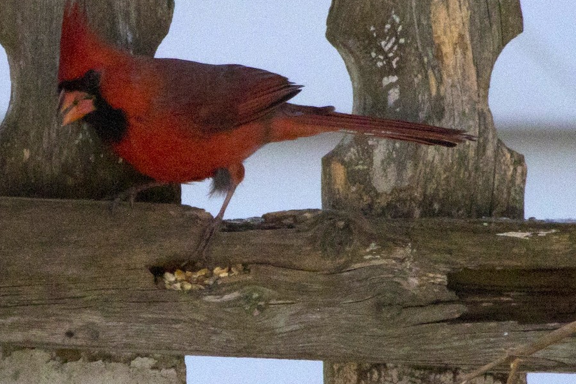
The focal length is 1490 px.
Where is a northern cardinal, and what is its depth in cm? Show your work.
Pixel: (194, 112)
Edge pixels: (58, 87), (472, 136)
Span in the image = √((472 − 58)² + (136 − 87)²) = 417 px
Physical span ≈ 20.5 cm
Depth = focal length × physical span ÷ span in the image = 1490 × 20.5 ÷ 417 = 73.2 cm
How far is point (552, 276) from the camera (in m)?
0.655
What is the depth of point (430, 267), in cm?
64.2
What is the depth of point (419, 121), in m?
0.672
